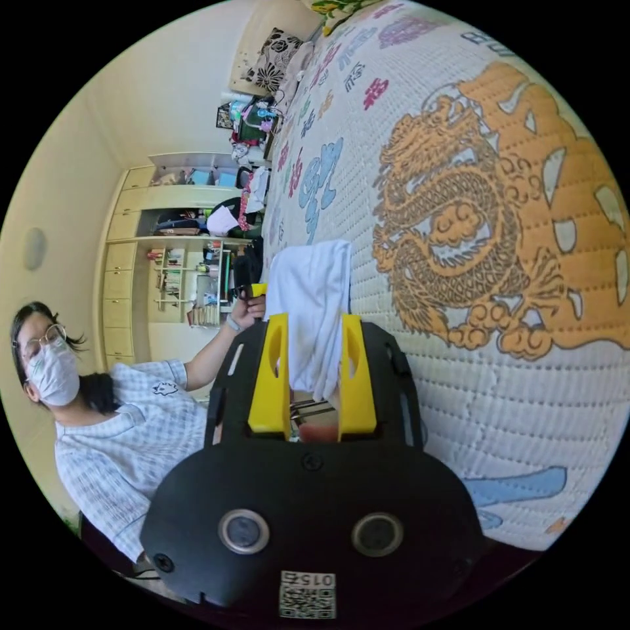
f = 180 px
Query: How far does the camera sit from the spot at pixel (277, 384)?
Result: About 7.3 centimetres
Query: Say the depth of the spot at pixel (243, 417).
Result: About 6.0 centimetres
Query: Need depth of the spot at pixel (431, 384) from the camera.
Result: About 7.4 centimetres
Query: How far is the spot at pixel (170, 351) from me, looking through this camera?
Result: About 214.4 centimetres
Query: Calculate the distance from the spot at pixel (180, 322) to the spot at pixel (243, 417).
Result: About 290.2 centimetres
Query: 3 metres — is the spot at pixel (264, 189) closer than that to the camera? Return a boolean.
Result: True
